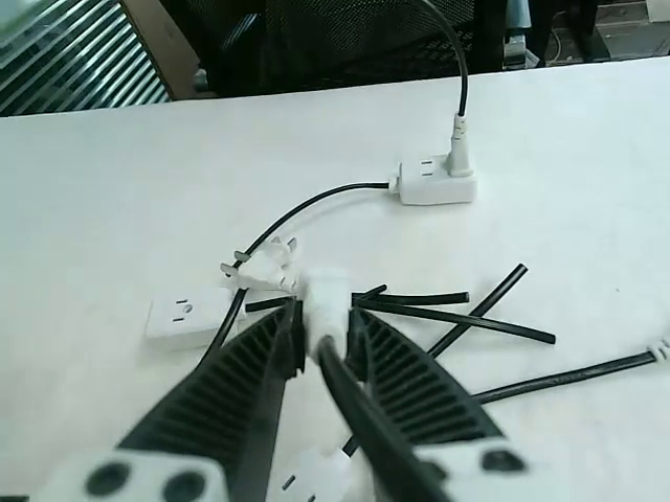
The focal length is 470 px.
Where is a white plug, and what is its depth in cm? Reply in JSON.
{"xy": [184, 319], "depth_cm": 25.7}
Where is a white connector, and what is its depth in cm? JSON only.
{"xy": [431, 180], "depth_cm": 29.1}
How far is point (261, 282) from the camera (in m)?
0.256
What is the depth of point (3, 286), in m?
0.329
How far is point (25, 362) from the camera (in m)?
0.282
